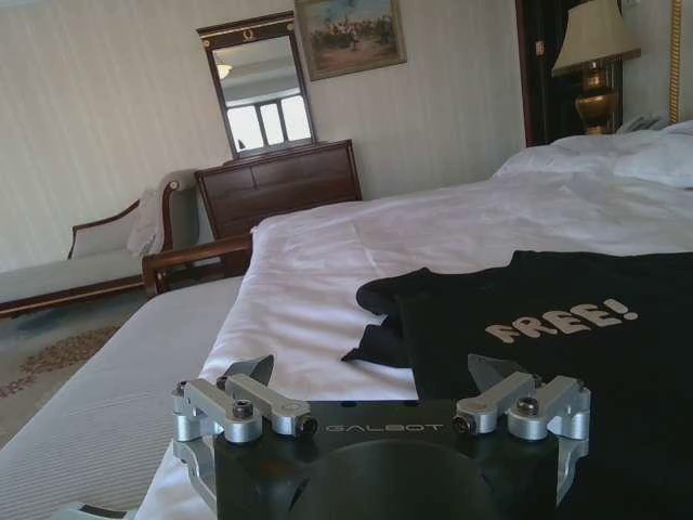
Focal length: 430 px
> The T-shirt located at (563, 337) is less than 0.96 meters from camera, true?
yes
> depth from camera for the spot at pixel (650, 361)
0.39 meters
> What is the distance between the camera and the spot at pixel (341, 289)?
0.76 meters
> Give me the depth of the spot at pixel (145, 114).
3.36 meters
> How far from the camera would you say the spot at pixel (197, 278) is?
3.56 meters
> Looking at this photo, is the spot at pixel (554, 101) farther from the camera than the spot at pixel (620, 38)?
yes
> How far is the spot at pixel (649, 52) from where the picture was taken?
2.25 meters
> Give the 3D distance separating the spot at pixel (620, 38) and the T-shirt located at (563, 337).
2.47 meters
